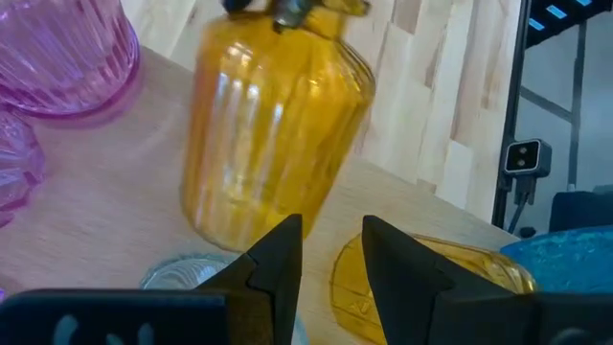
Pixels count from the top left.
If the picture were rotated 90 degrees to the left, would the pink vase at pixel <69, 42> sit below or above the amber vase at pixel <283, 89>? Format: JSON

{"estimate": "below"}

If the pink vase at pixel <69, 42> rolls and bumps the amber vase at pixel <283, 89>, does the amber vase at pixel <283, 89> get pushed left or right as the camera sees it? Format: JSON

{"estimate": "right"}

